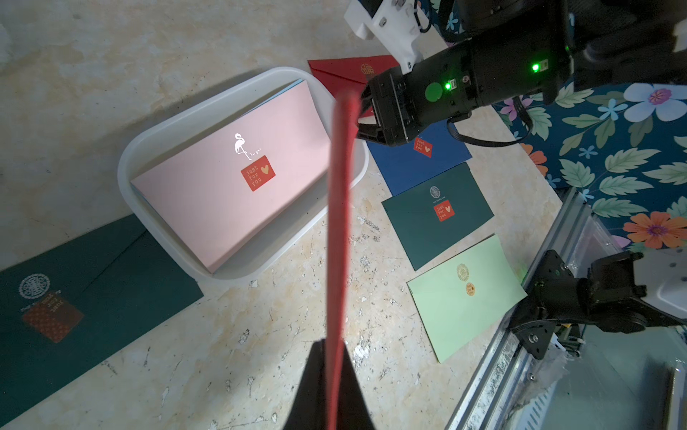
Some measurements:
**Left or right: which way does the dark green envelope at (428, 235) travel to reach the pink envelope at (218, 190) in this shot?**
Left

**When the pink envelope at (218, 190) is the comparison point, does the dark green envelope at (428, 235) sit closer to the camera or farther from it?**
Farther

